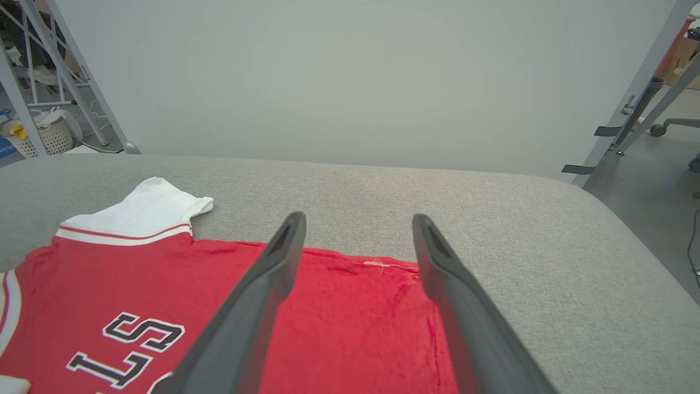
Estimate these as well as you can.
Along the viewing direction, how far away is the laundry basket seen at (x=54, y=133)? I'd estimate 106.9 cm.
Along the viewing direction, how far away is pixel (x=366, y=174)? I'd estimate 39.6 cm.
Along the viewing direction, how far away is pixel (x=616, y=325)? I'd estimate 22.0 cm.
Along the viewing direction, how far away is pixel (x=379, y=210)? I'd estimate 32.5 cm.
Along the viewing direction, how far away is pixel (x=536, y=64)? I'd estimate 43.8 cm.
